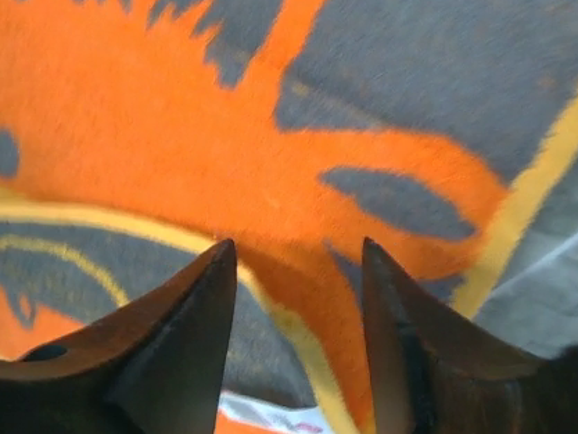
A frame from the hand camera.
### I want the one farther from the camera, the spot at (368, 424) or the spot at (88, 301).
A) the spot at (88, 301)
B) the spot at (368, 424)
A

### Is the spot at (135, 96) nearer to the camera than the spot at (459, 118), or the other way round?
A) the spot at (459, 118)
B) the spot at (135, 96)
A

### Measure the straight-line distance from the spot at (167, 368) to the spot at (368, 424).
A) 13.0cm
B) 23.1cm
A

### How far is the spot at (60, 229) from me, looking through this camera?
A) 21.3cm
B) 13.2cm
A

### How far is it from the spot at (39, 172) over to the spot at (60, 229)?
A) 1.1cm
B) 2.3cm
B

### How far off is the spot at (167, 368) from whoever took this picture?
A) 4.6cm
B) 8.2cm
B

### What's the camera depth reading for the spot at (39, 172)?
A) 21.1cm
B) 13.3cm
A

